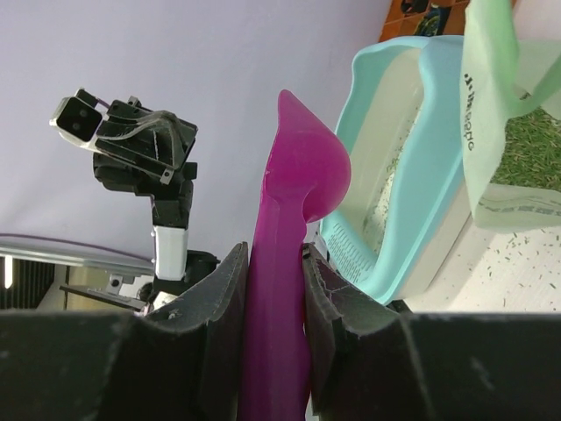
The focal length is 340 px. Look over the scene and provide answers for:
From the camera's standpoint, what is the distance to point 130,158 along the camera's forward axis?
15.53 inches

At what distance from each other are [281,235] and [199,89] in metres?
0.81

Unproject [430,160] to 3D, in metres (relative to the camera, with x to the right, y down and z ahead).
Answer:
(0.212, -0.073, 0.479)

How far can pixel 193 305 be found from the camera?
81 mm

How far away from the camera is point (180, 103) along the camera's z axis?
85.6cm

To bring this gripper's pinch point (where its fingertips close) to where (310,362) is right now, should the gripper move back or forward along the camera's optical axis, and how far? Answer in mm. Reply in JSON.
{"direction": "back", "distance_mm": 48}

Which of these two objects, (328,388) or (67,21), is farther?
(67,21)

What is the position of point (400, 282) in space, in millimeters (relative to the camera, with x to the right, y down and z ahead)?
(191, 113, 544)

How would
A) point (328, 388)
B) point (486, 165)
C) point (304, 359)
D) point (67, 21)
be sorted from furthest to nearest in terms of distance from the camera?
point (67, 21) > point (486, 165) > point (304, 359) > point (328, 388)

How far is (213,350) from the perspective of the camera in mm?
61

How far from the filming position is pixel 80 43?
29.90 inches

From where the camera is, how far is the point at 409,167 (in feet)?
1.59

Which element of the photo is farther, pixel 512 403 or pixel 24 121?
pixel 24 121

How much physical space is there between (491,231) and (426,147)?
0.555 ft

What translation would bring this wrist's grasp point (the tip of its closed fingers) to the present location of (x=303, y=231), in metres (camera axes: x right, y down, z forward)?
(0.011, -0.009, -0.010)

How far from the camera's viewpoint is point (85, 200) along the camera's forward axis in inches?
36.24

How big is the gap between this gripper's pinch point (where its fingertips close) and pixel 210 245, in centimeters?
93.9

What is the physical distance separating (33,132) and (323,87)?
730 mm

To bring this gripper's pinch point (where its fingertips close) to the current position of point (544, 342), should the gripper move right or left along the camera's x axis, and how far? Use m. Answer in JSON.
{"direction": "right", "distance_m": 0.028}

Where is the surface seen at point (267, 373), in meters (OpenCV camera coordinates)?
(-0.004, 0.045, 0.096)

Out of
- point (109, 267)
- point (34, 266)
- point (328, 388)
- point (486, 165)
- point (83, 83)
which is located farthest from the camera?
point (34, 266)

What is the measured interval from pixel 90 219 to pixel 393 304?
2.684 ft

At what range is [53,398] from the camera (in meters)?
0.03

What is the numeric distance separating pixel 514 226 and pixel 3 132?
1024 millimetres

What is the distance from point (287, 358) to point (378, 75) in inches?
28.06

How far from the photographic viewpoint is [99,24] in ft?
2.46

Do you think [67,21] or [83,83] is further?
[83,83]
